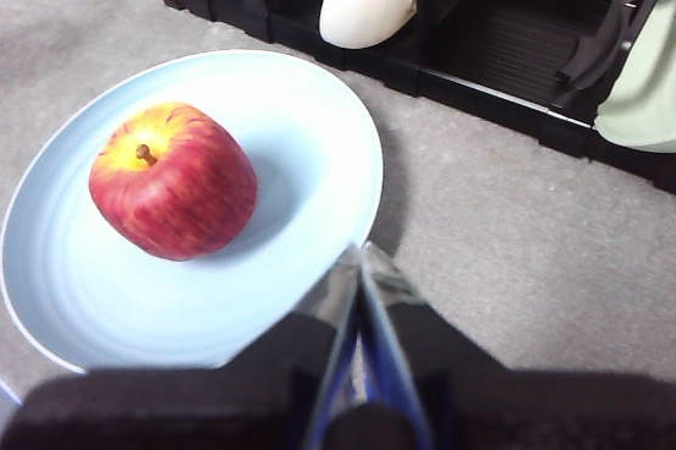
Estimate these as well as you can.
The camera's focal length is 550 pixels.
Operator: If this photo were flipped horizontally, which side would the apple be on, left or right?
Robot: Right.
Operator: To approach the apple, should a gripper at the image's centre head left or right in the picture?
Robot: Left.
